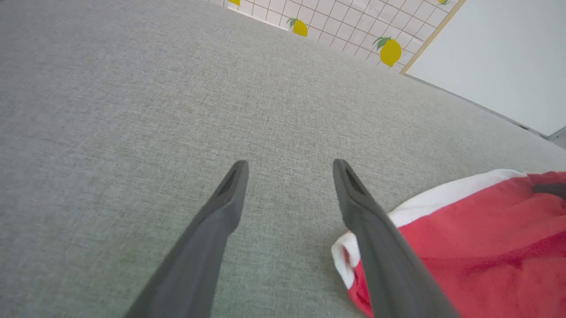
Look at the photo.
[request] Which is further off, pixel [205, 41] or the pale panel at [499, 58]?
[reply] pale panel at [499, 58]
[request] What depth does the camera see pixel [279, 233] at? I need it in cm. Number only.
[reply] 12.5
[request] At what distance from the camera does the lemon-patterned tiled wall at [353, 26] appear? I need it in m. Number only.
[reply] 0.710
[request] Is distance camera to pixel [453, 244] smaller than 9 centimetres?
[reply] Nope
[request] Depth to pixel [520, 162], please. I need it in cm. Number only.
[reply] 26.9
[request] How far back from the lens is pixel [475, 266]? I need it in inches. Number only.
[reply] 5.6
